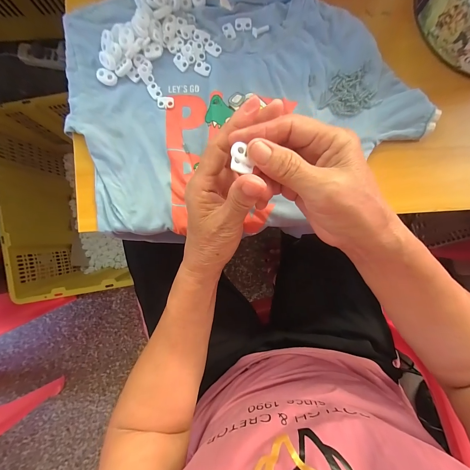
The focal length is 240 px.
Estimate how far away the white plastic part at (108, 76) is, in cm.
26.7
